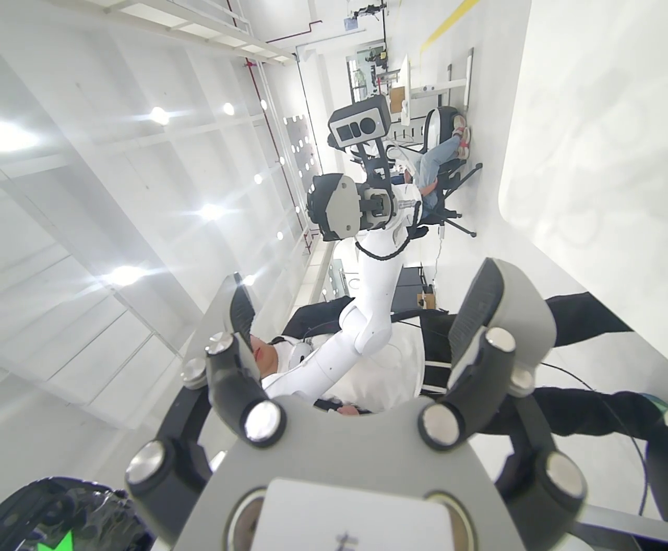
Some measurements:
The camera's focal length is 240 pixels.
The camera sees the spot at (177,264) at a depth of 3.32 meters.
In this photo, of the spot at (457,480) and the spot at (125,260), the one closer to the camera is the spot at (457,480).
Comparing the spot at (105,66) and the spot at (235,60), the smaller distance from the camera belongs to the spot at (105,66).
Checking the spot at (267,140) against the spot at (84,18), the one with less depth is the spot at (84,18).
